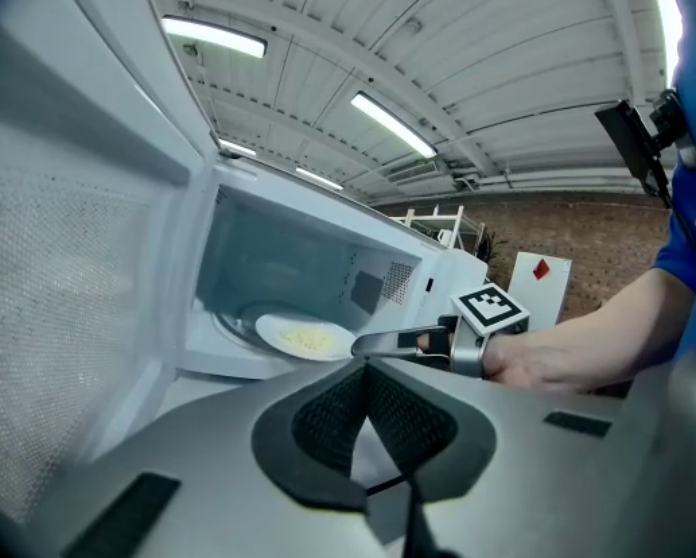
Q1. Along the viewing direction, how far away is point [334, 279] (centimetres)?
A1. Estimated at 51.1 cm.

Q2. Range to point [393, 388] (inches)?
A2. I'd estimate 3.4 in.

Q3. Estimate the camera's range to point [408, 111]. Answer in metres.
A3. That's 1.888 m.

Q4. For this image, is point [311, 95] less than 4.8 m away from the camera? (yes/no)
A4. yes

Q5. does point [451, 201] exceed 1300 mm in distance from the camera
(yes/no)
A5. yes

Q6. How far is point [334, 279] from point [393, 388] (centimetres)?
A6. About 43.2 cm.

